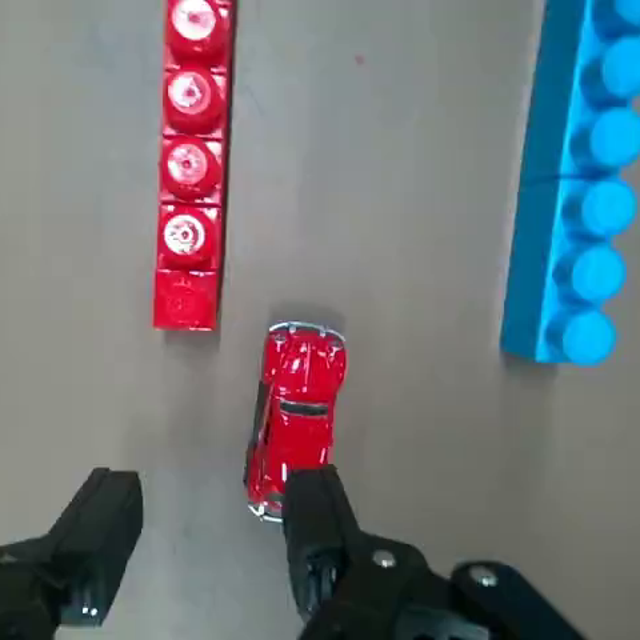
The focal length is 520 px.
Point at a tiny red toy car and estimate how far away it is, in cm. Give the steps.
Location: (303, 370)
Edge pixels: (255, 416), (333, 429)
Size in pixels = sqrt((333 - 255)^2 + (429 - 416)^2) = 79 px
Actual size: about 4.3 cm
Depth = focal length * actual size / size in pixels = 520 * 4.3 / 79 = 28.3 cm
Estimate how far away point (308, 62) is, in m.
0.280
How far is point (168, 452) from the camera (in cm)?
30.5
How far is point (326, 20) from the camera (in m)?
0.277
